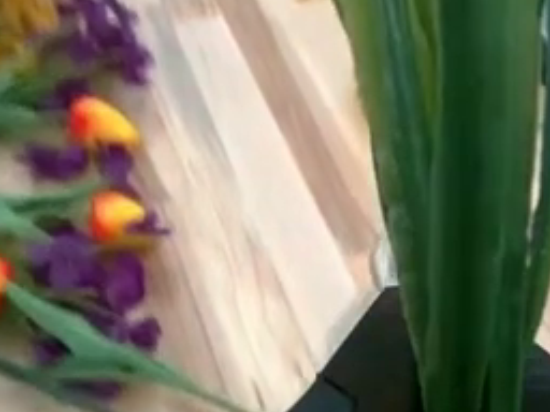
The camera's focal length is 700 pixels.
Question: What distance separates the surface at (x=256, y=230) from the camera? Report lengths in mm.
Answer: roughly 467 millimetres

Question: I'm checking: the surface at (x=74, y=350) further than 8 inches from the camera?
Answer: yes

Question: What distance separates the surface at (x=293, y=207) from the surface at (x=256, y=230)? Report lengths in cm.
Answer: roughly 3 centimetres

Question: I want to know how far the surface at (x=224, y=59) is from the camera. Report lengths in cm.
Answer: roughly 57 centimetres

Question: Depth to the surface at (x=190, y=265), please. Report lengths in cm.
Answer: roughly 45 centimetres

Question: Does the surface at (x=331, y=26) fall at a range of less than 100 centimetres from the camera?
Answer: yes

